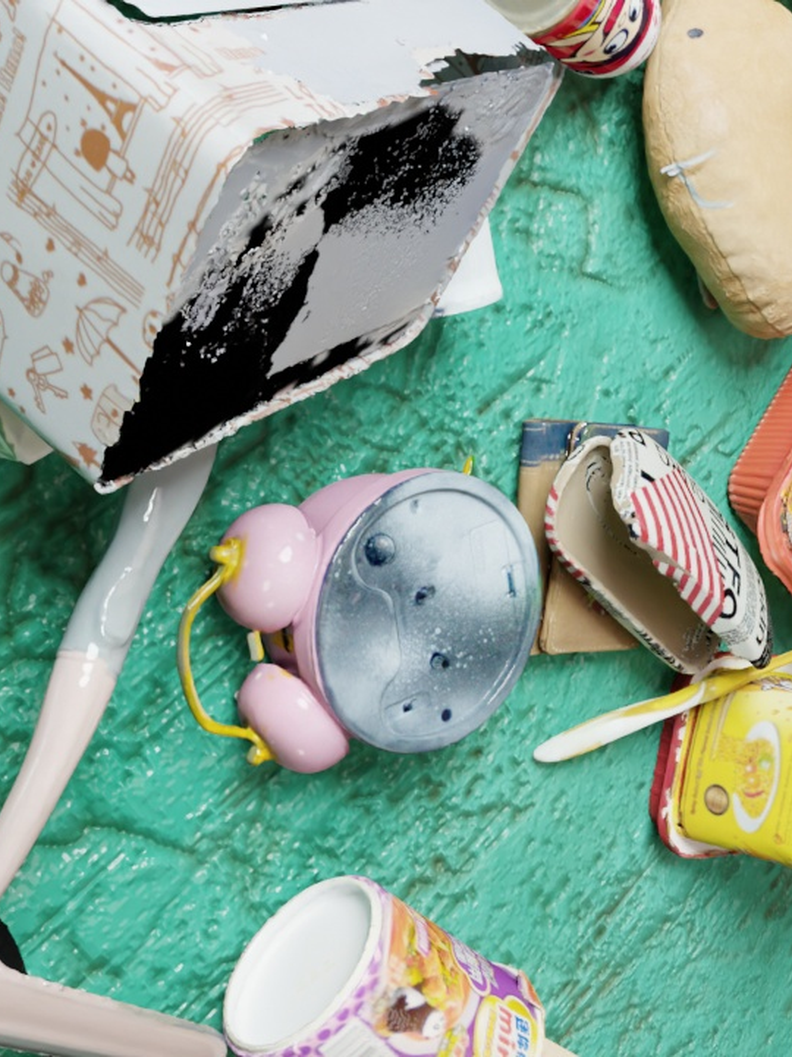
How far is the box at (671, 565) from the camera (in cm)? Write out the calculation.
Edge pixels: (563, 460), (767, 662)
Physical size ≈ 13.7 cm
Size in pixels = √((767 − 563)² + (662 − 460)²) = 287 px
Focal length ≈ 1350 px
Distance from the camera = focal length × physical size / size in pixels = 1350 × 13.7 / 287 = 64.4 cm
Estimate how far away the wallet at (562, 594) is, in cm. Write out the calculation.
Edge pixels: (577, 421), (575, 652)
Physical size ≈ 11.3 cm
Size in pixels = √((577 − 575)² + (652 − 421)²) = 231 px
Distance from the camera = focal length × physical size / size in pixels = 1350 × 11.3 / 231 = 66.0 cm
